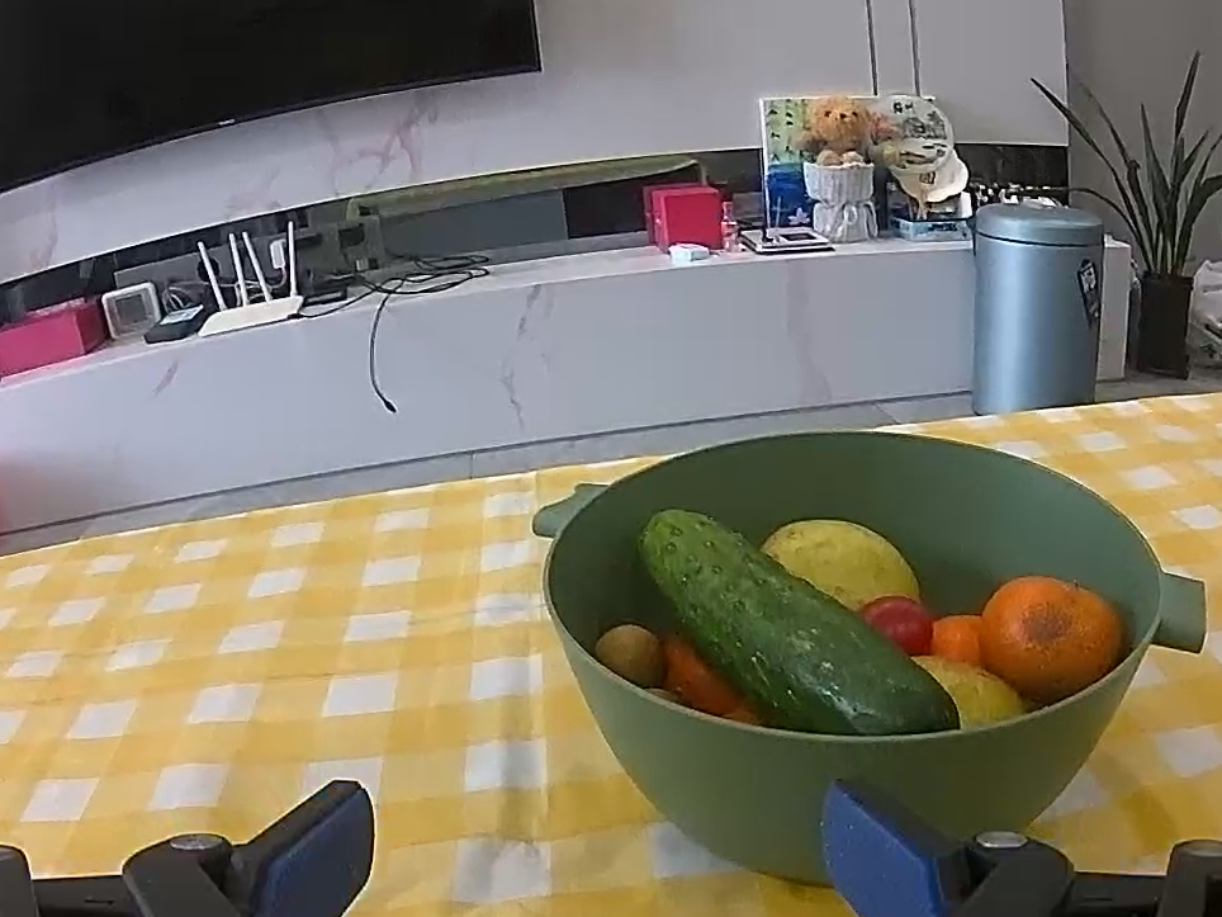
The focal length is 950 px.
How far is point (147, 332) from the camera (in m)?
1.687
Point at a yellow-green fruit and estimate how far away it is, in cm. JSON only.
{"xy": [834, 556], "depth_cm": 33.3}
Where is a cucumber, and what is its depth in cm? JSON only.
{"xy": [785, 642], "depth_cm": 24.8}
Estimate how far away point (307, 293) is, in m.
1.763
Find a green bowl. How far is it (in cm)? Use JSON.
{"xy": [975, 516], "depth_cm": 35.0}
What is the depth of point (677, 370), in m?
1.742
